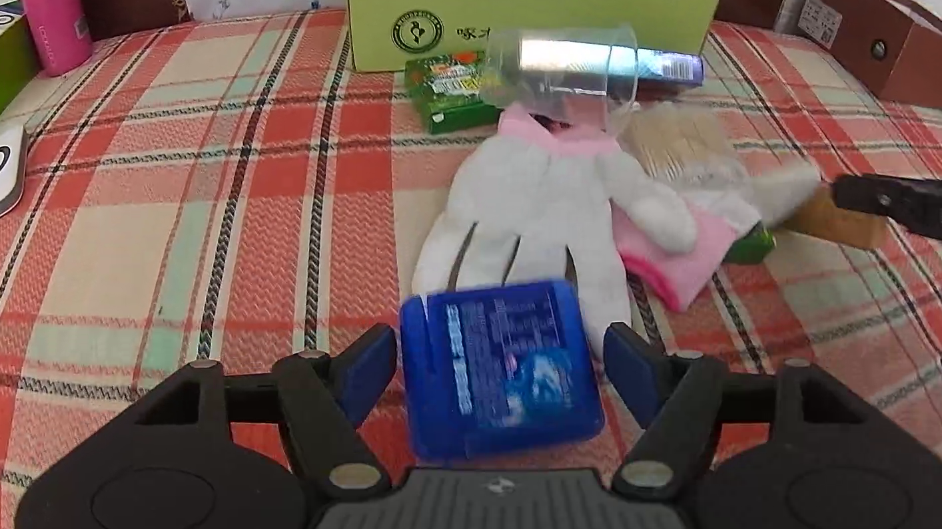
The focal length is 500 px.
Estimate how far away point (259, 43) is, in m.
0.366
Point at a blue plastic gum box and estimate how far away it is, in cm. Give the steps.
Pixel: (500, 369)
Opposite edges: (404, 383), (590, 356)
Size in pixels = √((590 - 404)² + (383 - 356)²) = 188 px
Physical size ≈ 5.2 cm
Distance from the camera = focal length × physical size / size in pixels = 500 × 5.2 / 188 = 13.8 cm
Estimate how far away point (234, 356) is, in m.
0.185
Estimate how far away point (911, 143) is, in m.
0.399
